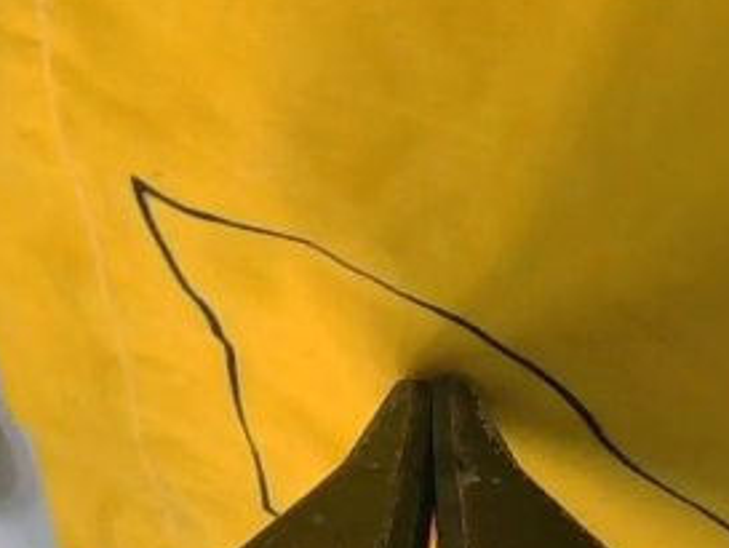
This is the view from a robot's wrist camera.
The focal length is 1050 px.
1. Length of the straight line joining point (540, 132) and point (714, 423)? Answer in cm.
roughly 4.0 cm
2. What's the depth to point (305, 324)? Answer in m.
Roughly 0.155 m from the viewpoint.
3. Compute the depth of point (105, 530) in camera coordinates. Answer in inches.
Point (105, 530) sits about 10.5 in away.
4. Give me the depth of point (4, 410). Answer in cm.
Somewhere near 27.3 cm.
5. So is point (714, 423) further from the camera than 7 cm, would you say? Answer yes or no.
yes
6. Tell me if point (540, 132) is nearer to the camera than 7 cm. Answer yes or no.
no
